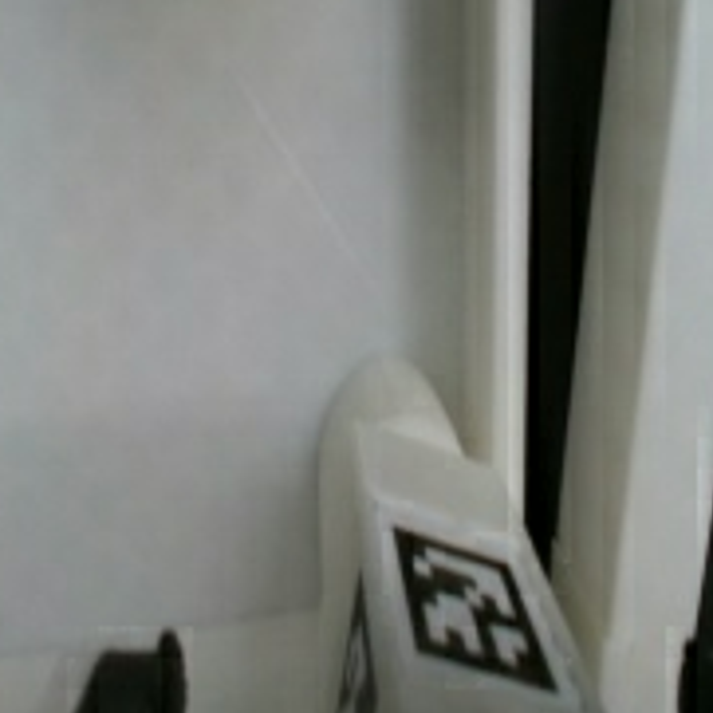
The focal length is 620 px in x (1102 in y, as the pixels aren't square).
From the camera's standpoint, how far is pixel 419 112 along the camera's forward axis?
137 mm

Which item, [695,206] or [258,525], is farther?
[258,525]

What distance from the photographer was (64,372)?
0.463 feet

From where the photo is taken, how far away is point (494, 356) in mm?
123

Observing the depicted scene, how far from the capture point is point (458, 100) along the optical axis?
0.450 ft

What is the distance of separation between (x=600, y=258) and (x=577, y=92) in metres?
0.02

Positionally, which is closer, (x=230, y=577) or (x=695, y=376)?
(x=695, y=376)

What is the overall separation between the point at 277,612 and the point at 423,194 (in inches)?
2.63

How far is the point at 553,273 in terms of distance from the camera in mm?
147

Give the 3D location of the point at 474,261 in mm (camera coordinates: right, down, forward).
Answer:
(25, -11, 132)

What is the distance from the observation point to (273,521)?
15.0 cm

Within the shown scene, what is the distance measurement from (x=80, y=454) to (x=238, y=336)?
38mm

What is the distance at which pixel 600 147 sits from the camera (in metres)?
0.14

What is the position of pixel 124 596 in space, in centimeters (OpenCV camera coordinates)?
(-5.4, 3.2, 14.9)

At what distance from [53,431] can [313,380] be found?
58mm

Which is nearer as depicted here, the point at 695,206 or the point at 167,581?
the point at 695,206

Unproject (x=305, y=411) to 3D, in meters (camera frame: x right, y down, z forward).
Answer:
(-0.012, 0.007, 0.146)

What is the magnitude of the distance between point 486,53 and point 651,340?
47 millimetres

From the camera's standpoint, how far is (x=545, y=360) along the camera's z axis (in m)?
0.15

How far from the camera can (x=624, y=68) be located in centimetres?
13.3

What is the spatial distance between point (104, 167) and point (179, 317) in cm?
2.3
